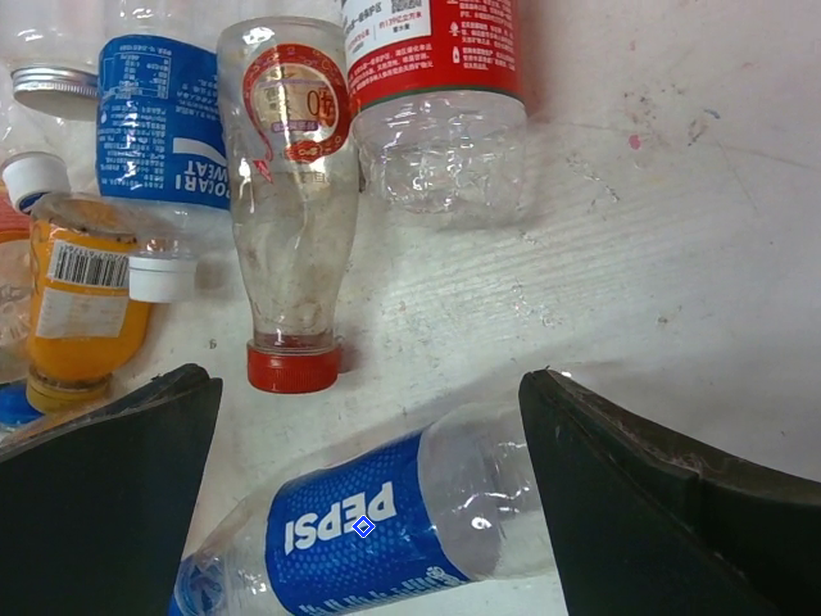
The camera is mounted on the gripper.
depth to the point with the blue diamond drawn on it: 0.191 meters
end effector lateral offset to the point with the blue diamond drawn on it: 0.002 meters to the left
